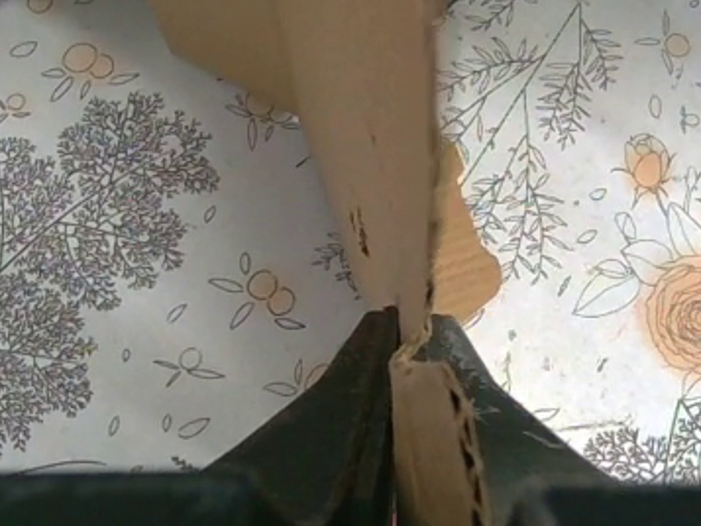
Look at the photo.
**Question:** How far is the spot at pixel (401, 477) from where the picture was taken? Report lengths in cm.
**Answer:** 8.9 cm

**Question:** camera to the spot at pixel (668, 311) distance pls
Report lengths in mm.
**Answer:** 277 mm

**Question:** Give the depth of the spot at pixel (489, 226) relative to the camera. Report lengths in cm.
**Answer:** 27.9 cm

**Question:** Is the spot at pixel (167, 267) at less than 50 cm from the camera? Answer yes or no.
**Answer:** yes

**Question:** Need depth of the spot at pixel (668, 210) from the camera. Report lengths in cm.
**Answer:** 28.2 cm

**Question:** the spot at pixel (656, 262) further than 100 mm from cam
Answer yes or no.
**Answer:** yes

